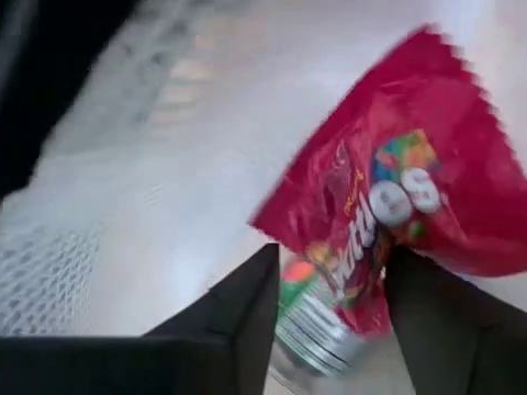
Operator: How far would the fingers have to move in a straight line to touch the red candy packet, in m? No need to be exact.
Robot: 0.03
